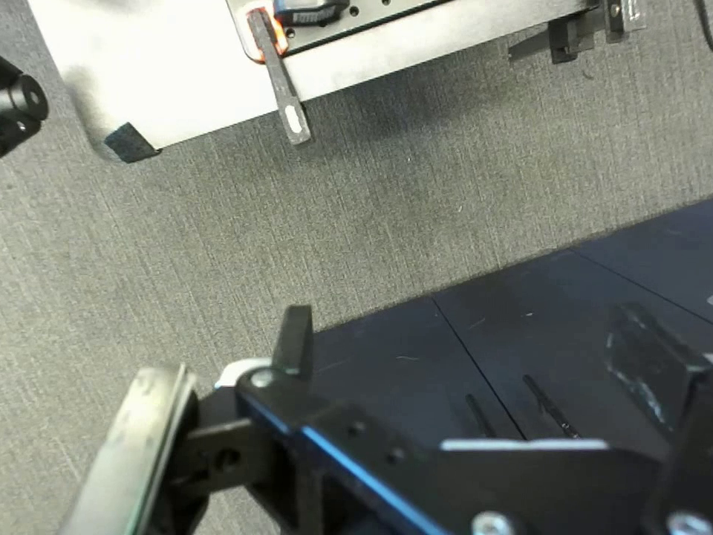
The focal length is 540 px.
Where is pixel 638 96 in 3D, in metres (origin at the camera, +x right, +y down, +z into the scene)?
(0.665, -0.404, 1.275)

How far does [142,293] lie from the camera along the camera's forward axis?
1297 mm

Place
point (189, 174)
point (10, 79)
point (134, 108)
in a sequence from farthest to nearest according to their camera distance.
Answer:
point (189, 174)
point (134, 108)
point (10, 79)

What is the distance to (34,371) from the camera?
52.18 inches

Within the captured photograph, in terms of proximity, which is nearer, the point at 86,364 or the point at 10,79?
the point at 10,79

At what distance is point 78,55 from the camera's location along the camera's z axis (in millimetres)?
430

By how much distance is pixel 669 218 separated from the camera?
1289mm

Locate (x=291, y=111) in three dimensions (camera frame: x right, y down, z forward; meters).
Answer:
(-0.050, -0.120, 0.421)

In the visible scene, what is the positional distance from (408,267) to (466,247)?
0.492ft

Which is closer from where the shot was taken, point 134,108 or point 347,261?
point 134,108

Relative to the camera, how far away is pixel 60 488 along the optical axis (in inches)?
55.87

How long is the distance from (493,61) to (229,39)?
93.6 cm

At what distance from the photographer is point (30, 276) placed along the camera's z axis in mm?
1264

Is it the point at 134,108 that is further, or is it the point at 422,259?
the point at 422,259

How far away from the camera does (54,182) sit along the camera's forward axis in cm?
121.7

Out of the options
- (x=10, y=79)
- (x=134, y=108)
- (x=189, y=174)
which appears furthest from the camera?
(x=189, y=174)

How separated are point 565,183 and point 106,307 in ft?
3.74

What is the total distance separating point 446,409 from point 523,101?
0.79 m

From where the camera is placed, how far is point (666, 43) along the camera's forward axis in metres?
1.25

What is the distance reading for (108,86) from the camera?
17.19 inches

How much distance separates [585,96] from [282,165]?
28.44 inches

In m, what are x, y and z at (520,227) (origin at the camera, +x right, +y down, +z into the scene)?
(0.406, -0.098, 1.342)

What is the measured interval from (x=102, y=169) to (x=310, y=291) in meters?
0.54
